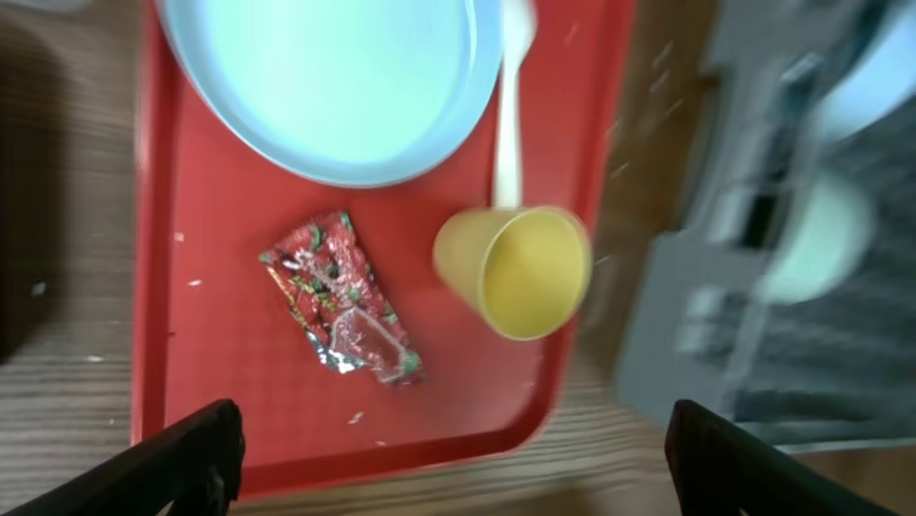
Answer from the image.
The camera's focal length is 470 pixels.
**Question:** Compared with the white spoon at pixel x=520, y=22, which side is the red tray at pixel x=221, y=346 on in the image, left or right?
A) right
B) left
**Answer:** B

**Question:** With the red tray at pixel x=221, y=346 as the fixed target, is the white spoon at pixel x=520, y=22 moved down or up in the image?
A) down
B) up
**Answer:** A

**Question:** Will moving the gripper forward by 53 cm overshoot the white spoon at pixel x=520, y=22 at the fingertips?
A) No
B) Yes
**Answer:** B

